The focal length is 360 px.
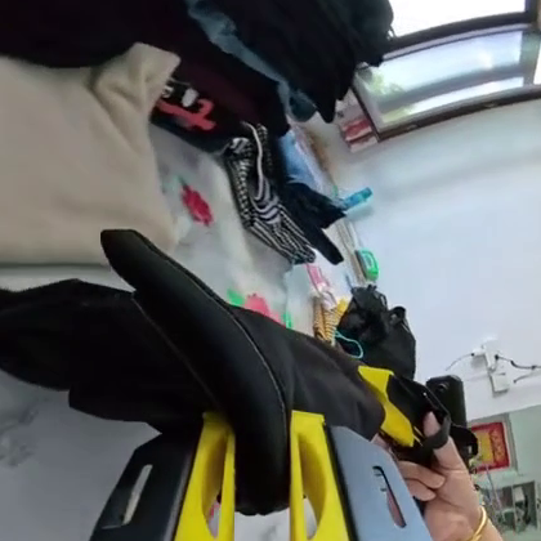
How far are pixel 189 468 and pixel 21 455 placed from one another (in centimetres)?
21.3

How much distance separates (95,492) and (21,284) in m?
0.19

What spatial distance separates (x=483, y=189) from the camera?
215.7cm

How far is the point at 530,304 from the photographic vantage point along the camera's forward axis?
6.225 ft

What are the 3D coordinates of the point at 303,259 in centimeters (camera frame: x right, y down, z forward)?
(8.6, -3.1, 97.8)

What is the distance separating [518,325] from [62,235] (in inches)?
91.10

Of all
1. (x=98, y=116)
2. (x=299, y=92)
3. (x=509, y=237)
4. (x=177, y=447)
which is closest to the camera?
(x=177, y=447)

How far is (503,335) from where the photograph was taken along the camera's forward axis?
191.6 centimetres

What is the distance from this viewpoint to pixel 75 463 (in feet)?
0.77

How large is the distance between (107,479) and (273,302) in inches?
21.28

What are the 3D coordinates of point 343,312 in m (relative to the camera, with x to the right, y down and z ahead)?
(0.205, 0.111, 1.017)

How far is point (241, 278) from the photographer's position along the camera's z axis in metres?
0.67

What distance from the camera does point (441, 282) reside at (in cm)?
215.4

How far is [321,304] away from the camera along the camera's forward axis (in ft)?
3.35

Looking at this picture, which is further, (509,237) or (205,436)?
(509,237)

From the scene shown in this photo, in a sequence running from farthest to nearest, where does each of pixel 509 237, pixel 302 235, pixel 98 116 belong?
pixel 509 237
pixel 302 235
pixel 98 116

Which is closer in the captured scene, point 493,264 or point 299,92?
point 299,92

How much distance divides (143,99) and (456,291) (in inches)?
82.74

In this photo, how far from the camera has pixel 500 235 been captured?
2.06 m

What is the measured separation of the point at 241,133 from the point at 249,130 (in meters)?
0.03

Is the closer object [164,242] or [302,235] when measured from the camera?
[164,242]

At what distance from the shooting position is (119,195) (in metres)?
0.39

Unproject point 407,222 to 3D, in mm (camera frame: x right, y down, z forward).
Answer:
(867, -351, 2320)
